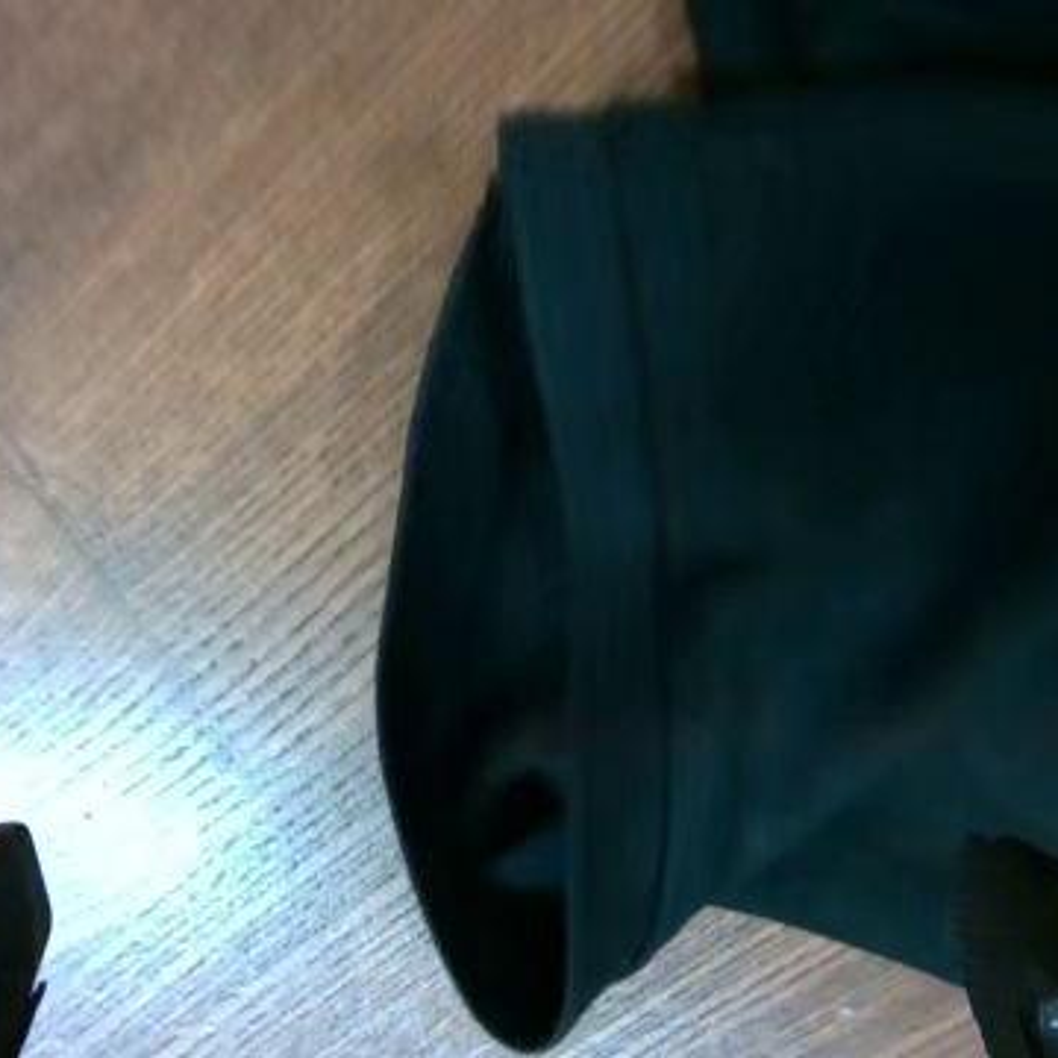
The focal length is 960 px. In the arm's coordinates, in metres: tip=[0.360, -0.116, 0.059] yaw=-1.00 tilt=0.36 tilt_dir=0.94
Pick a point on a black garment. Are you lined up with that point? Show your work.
Black garment: at (933, 533)
Going straight down, the gripper lands at: (572, 695)
Gap right in the picture ≈ 0.058 m
Gap up in the picture ≈ 0.028 m
Picture right, in the arm's axes = (cos(yaw), sin(yaw)) = (cos(-1.00), sin(-1.00)) = (0.540, -0.841)
Picture up, in the arm's axes = (-sin(yaw), cos(yaw)) = (0.841, 0.540)
Move = gap right * picture right + gap up * picture up = 0.058 * (0.540, -0.841) + 0.028 * (0.841, 0.540) = (0.055, -0.034) m
New position = tip + move = (0.360, -0.116) + (0.055, -0.034) = (0.415, -0.150) m
Distance to move = sqrt(0.055^2 + (-0.034)^2) = 0.065 m
Lined up (within 0.02 m)? 0.065 >= 0.02, so no
